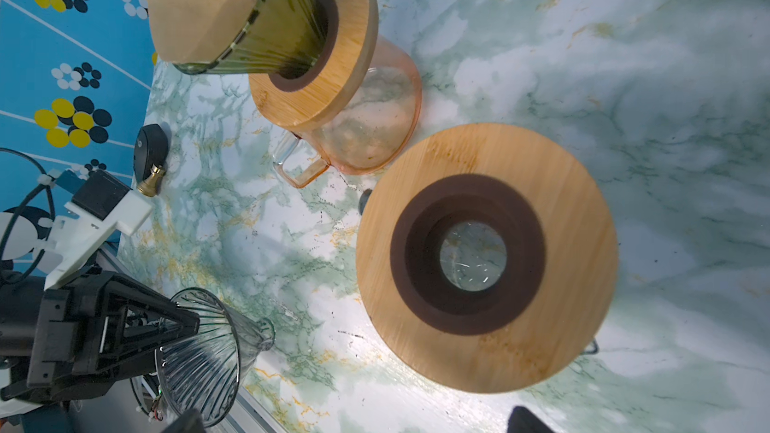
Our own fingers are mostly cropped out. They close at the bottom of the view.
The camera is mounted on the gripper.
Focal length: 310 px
- how far left or right do the fingers have to go to be in line with the brown paper coffee filter seen at [194, 13]
A) left 2.6in B) right 2.6in
- A
- Tool tip moves 2in along its heading. Still short of the brown paper coffee filter seen at [194, 13] afterwards?
A) No B) Yes
- B
- In the picture from the camera on the wrist, what's the up/down difference between the brown paper coffee filter seen at [194, 13] and the gripper's direction line?
A) up 4.4in B) down 4.4in
- A
